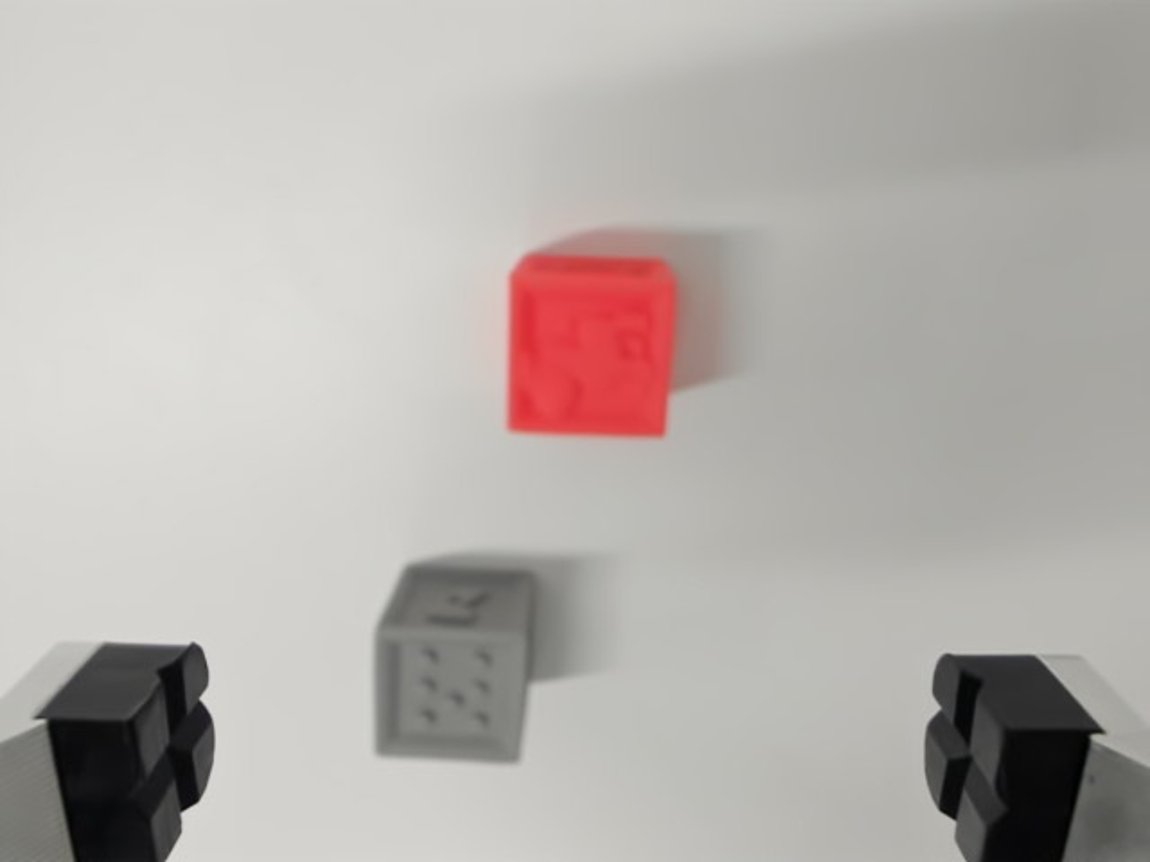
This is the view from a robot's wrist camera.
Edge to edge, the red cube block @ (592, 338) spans 5.3 cm.
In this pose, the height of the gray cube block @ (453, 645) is 5.4 cm.
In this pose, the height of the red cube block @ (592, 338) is 5.2 cm.
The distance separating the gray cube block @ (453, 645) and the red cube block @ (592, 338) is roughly 12.3 cm.
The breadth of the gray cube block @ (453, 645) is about 5.5 cm.
